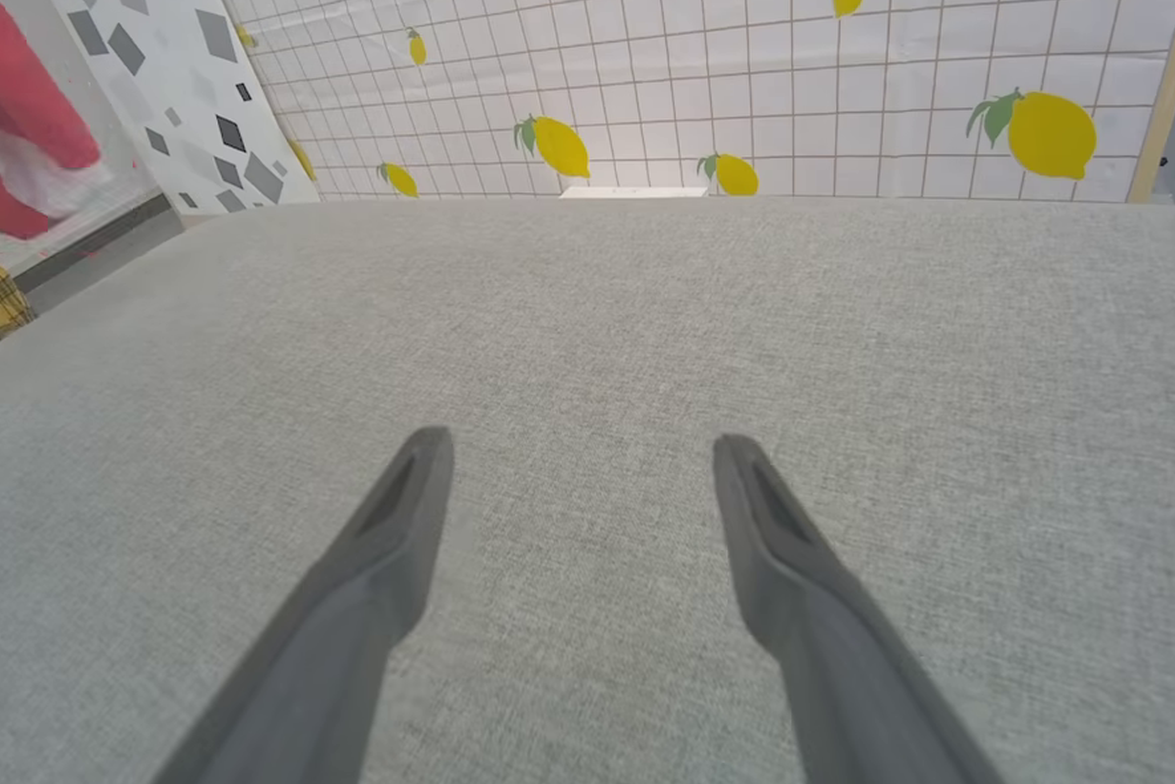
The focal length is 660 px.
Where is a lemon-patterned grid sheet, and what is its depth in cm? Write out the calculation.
Location: (525, 53)
Edges: (251, 57), (1166, 57)
Apparent span = 1166 - 251 = 915 px
Real span: about 124.5 cm
Distance from the camera = focal length * real span / apparent span = 660 * 124.5 / 915 = 89.8 cm
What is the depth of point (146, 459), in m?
0.27
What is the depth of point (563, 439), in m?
0.22
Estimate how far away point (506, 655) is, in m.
0.16
